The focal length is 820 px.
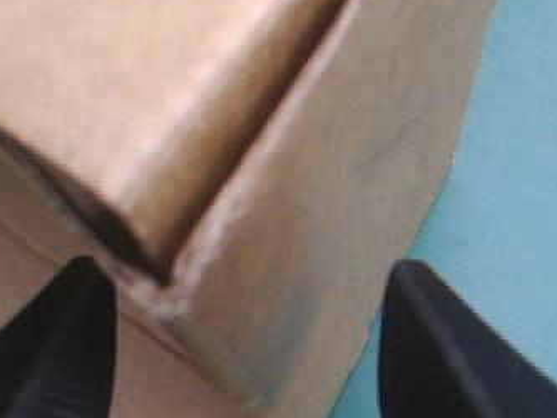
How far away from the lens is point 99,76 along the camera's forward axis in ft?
0.22

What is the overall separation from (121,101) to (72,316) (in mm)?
41

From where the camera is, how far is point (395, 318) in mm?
113

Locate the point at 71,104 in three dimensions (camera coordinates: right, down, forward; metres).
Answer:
(-0.017, -0.008, 0.065)

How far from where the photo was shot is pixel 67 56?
6.7cm

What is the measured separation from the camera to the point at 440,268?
0.26 meters

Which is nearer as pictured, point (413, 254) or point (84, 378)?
point (84, 378)

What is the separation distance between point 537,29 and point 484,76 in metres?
0.03

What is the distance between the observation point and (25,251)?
0.891ft

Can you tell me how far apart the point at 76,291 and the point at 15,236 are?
18.0 cm

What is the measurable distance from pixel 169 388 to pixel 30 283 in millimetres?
57

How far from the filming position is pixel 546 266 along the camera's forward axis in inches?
10.31

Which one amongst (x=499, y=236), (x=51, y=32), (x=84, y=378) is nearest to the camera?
(x=51, y=32)

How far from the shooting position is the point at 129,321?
26.1cm

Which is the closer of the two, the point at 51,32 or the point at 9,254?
the point at 51,32

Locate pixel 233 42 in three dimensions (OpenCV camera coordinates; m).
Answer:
(-0.004, -0.014, 0.070)

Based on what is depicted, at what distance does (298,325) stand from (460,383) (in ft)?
0.16

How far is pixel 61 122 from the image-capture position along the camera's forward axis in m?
0.07

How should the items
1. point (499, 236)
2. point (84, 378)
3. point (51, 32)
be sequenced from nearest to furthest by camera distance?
1. point (51, 32)
2. point (84, 378)
3. point (499, 236)

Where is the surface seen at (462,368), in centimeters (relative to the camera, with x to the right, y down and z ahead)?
(1.9, 1.7, 9.2)

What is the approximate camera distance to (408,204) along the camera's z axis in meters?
0.20
